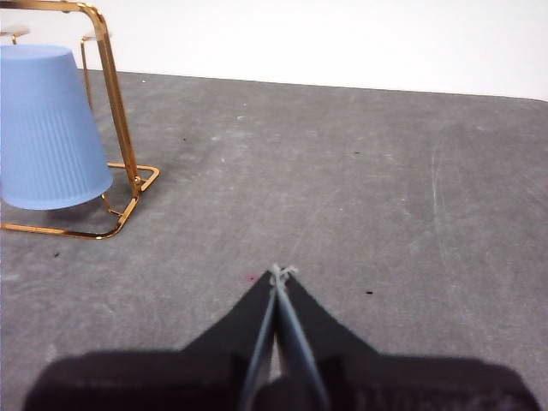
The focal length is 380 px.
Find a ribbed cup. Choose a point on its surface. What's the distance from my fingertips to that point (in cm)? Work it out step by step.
Where the fingertips would meet: pixel (280, 278), depth ≈ 13.4 cm
Ribbed cup: pixel (54, 160), depth ≈ 28.0 cm
Ahead = object depth − fingertip depth = 28.0 − 13.4 = 14.6 cm
Right of the fingertips ≈ -16.3 cm
Down from the fingertips ≈ -5.8 cm
Straight-line distance = √(ahead² + right² + down²) = √(14.6² + (-16.3)² + (-5.8)²) = 22.6 cm
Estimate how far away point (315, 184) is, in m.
0.417
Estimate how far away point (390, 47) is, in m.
0.682
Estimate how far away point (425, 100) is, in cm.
66.8
